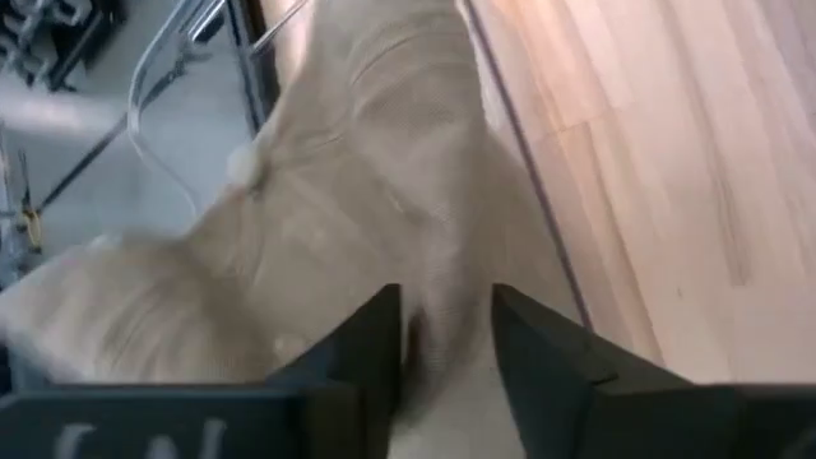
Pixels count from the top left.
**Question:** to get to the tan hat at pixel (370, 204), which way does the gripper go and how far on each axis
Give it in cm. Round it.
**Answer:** That's 2 centimeters to the left, 2 centimeters up and 4 centimeters forward.

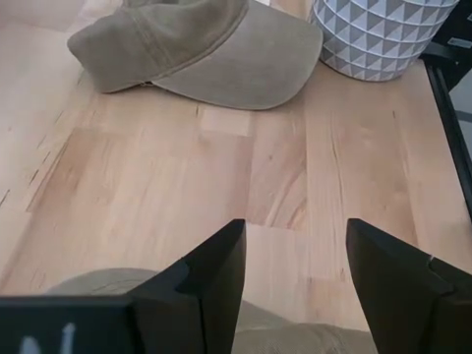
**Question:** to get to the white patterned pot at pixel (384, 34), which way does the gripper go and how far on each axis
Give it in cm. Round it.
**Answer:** That's 10 centimeters to the right, 8 centimeters up and 23 centimeters forward.

